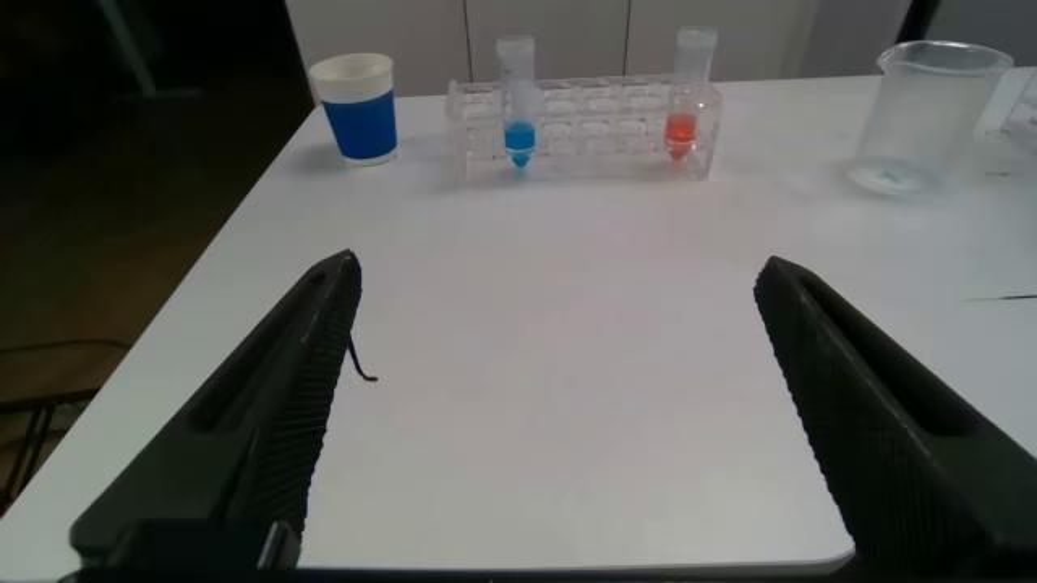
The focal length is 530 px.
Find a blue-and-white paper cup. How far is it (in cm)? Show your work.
Pixel: (350, 78)
Edges: (350, 54), (356, 164)
Span in pixels = √((356 - 350)² + (164 - 54)²) = 110 px
Actual span ≈ 10.7 cm
Depth = focal length × actual span / span in pixels = 530 × 10.7 / 110 = 51.6 cm
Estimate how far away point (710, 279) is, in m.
0.376
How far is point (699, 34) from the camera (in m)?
0.431
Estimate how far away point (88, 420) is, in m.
0.310
